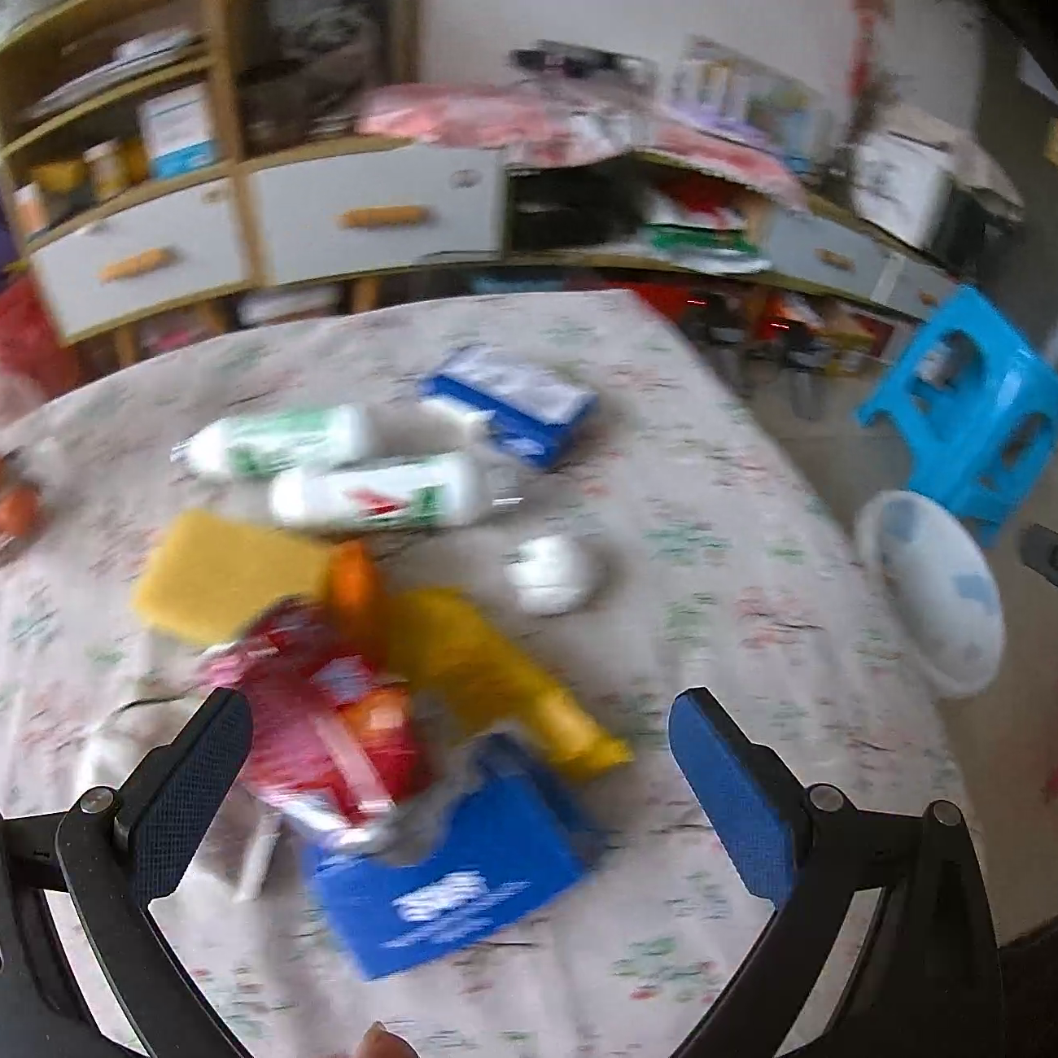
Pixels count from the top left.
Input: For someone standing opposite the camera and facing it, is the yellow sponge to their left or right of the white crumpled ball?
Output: right
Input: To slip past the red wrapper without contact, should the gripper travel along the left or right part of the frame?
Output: right
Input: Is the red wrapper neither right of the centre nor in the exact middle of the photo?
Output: yes
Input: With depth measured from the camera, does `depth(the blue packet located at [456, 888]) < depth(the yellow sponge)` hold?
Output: yes
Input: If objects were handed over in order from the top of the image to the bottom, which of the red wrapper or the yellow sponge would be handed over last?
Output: the red wrapper
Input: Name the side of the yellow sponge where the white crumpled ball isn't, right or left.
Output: left
